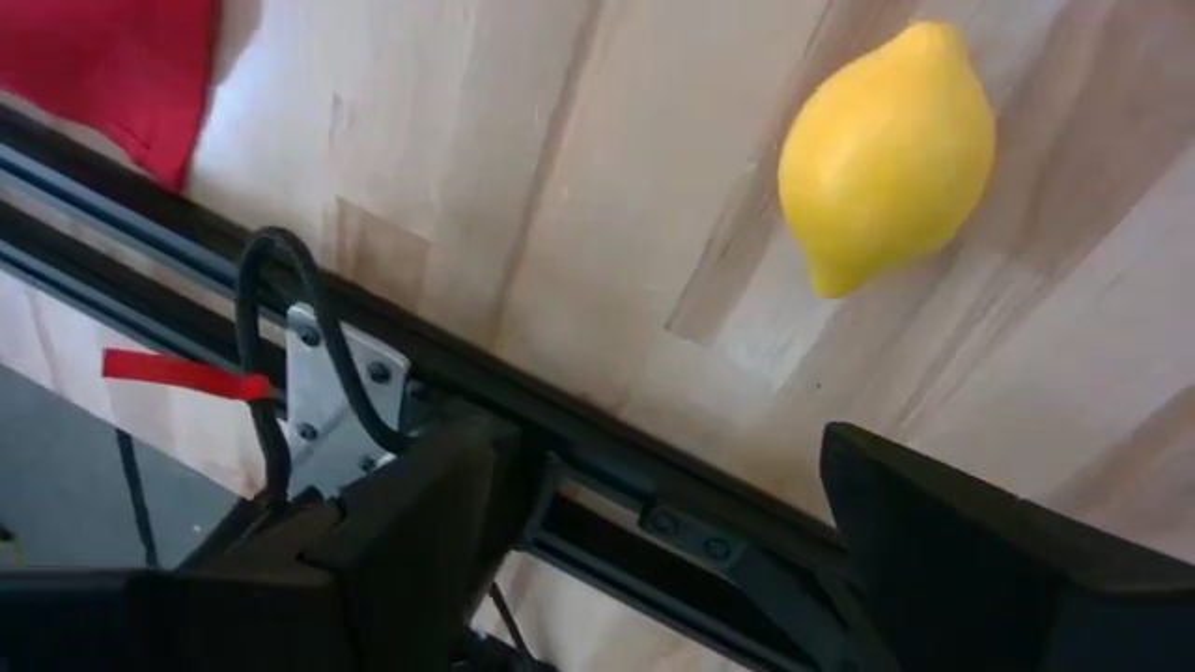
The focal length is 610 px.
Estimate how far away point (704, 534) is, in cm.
23.2
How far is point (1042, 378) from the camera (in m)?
0.192
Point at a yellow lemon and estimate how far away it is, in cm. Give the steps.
Pixel: (889, 142)
Opposite edges: (842, 68), (929, 250)
Span in pixels = √((929 − 842)² + (250 − 68)²) = 202 px
Actual span ≈ 5.0 cm
Distance from the camera = focal length × actual span / span in pixels = 610 × 5.0 / 202 = 15.1 cm
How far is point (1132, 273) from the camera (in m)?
0.171
